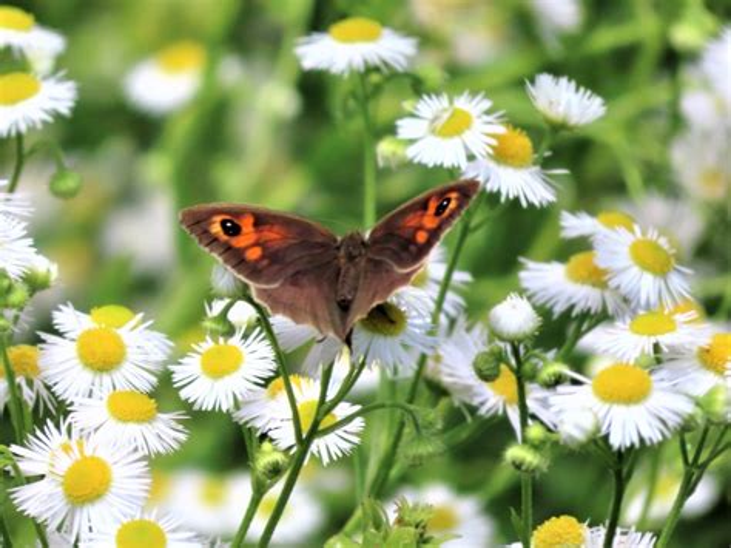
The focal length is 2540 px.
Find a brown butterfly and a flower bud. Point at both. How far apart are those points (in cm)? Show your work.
Brown butterfly: pixel (326, 258), depth ≈ 35.4 cm
Flower bud: pixel (514, 320), depth ≈ 34.3 cm
Gap in the image plane ≈ 2.7 cm
Depth gap = 35.4 − 34.3 = 1.1 cm
Straight-line distance = √(gap in the image plane² + depth gap²) = √(2.7² + 1.1²) = 2.9 cm
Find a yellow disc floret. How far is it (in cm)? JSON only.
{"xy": [622, 385], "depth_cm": 34.0}
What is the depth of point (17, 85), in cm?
41.2
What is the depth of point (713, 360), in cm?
35.5
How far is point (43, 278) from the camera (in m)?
0.360
